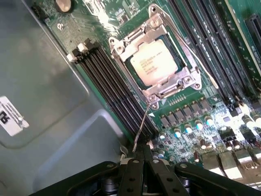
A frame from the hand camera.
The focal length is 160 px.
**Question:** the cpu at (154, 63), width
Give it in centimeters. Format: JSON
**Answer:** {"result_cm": 4.2}

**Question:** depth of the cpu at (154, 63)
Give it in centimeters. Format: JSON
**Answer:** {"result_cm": 17.7}

